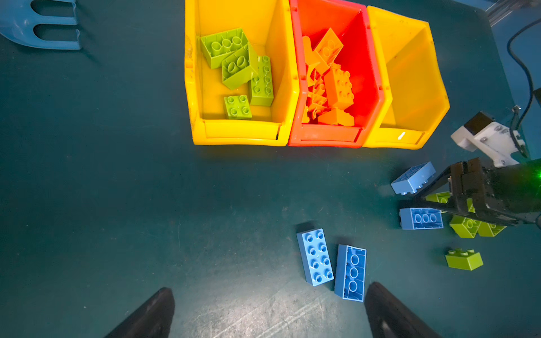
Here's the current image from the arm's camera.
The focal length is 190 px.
Question: Spin the picture half a turn in its own plane. Which side of the small lime green plastic brick at pixel (237, 107) is the lime green lego at pixel (466, 259) on then, left or right? Return JSON.
Answer: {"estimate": "left"}

Question: Which side should I shove the lime green lego at pixel (466, 259) from, left or right, so it slides out of the frame across the more distant side edge? Return JSON.
Answer: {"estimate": "right"}

